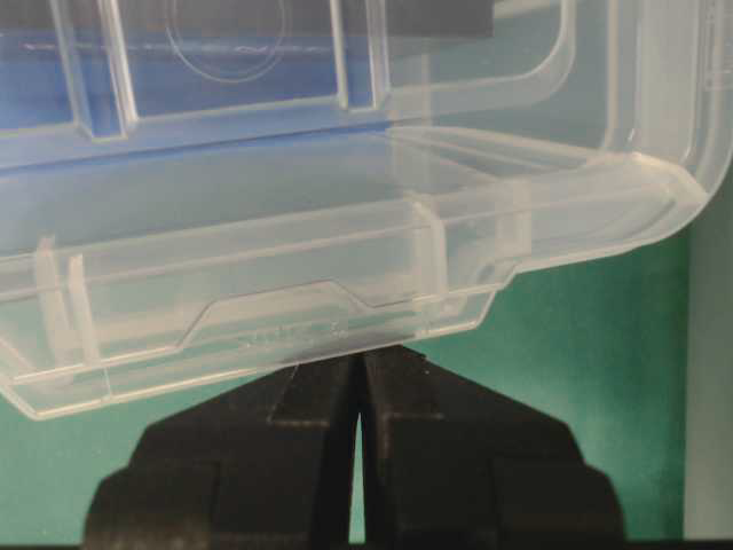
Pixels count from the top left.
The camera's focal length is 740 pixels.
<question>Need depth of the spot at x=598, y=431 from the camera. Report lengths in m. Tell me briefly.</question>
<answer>About 0.349m from the camera.</answer>
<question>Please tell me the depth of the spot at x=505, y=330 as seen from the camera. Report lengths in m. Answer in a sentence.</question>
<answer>It's 0.329m away.</answer>
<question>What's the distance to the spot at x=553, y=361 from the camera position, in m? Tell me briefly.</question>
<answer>Depth: 0.339m.</answer>
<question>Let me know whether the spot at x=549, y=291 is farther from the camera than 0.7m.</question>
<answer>No</answer>
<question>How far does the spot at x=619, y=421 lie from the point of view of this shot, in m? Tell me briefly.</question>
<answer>Roughly 0.350m.</answer>
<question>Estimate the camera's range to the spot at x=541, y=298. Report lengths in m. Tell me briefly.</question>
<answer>0.329m from the camera.</answer>
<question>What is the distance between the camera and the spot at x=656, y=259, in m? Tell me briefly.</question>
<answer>Depth: 0.336m.</answer>
